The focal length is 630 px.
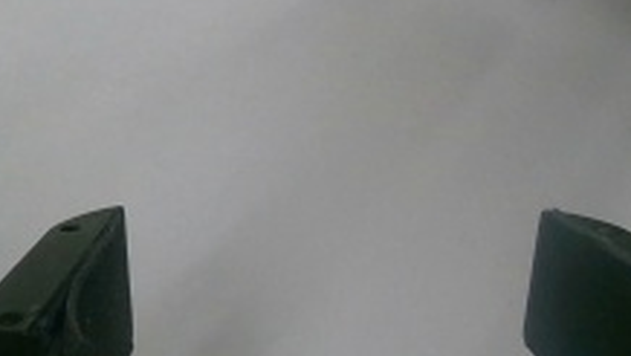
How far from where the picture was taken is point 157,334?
151 millimetres

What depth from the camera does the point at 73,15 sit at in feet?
0.66

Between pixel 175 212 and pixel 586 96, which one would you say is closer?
pixel 175 212

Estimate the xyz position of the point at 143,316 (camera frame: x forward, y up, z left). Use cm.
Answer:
(15.2, -3.5, 4.3)

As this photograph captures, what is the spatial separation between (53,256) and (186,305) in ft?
0.26

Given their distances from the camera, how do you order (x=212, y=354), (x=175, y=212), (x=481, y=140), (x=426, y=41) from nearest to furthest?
1. (x=212, y=354)
2. (x=175, y=212)
3. (x=481, y=140)
4. (x=426, y=41)

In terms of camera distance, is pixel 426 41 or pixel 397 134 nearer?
pixel 397 134

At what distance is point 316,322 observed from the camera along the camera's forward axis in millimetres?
168

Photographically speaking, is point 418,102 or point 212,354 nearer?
point 212,354

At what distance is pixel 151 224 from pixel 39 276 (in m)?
0.09

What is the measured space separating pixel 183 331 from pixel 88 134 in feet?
0.21

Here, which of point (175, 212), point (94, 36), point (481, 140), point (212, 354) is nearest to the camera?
point (212, 354)

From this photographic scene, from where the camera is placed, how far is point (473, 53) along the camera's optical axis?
26.0 centimetres

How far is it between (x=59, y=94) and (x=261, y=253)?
0.08 m

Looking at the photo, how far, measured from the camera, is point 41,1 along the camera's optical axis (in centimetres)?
20.2

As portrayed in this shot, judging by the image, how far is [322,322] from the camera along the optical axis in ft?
0.55

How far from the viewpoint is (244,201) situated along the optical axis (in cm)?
18.3

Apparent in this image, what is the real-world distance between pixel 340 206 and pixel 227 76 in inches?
2.28

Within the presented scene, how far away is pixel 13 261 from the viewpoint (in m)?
0.15

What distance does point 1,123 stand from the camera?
171 mm

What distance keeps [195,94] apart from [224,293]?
6.9 cm

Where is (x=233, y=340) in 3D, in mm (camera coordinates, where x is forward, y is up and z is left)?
(157, -42, 21)

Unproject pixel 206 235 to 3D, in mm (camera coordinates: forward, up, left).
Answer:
(172, -16, 30)
